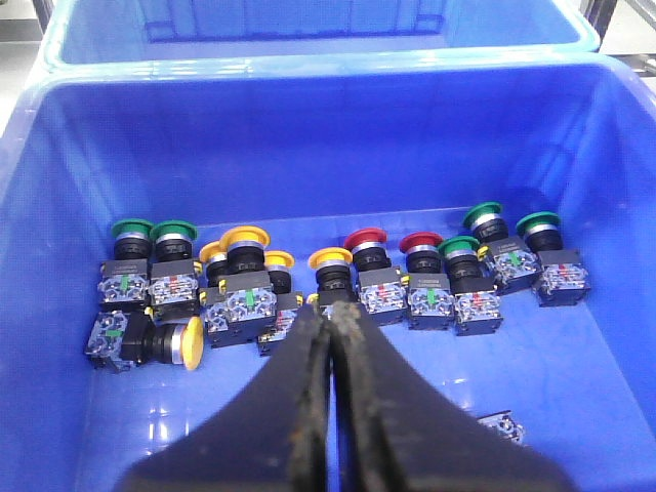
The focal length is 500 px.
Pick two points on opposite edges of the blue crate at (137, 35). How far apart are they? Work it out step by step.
Real span: about 42.2 cm
Edge pixels: (45, 36), (598, 36)
Apparent span = 598 - 45 = 553 px
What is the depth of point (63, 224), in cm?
34.0
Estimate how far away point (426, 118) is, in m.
0.397
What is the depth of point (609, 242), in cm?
39.3
